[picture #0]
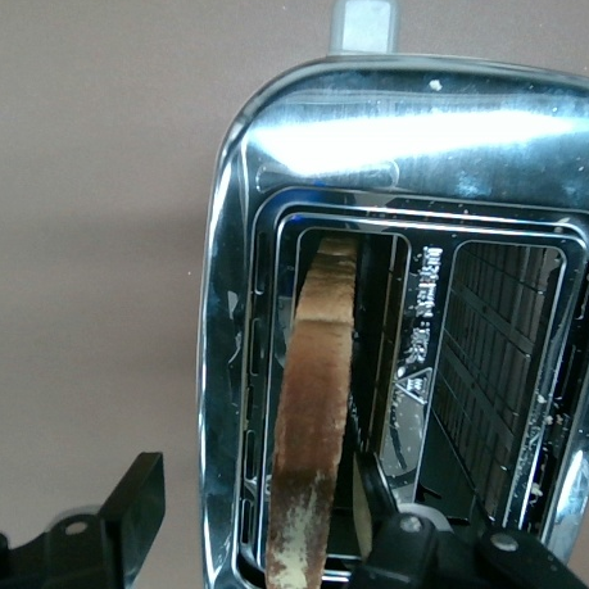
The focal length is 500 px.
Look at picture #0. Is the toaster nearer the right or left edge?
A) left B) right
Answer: B
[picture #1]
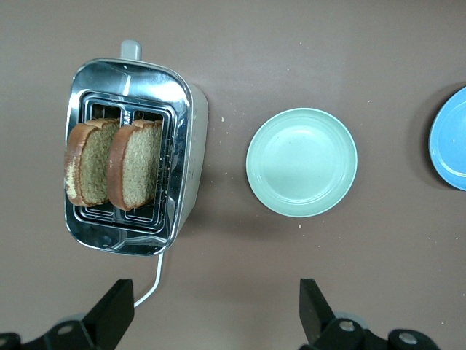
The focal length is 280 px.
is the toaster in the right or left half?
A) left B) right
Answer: A
